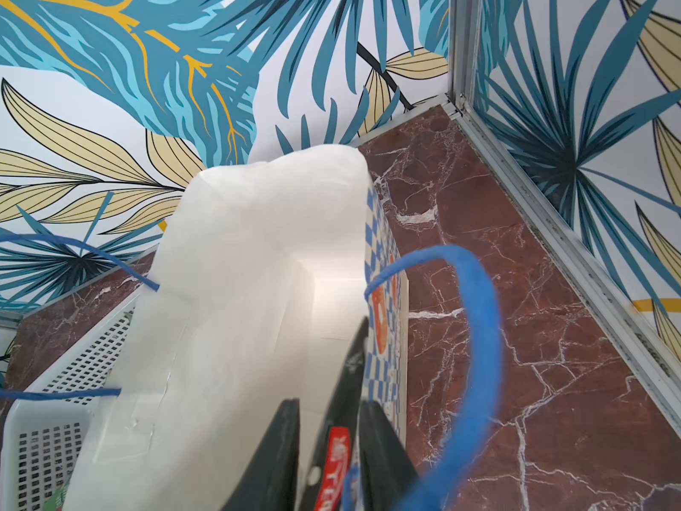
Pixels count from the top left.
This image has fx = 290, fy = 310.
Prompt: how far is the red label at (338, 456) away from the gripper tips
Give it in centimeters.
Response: 2.0

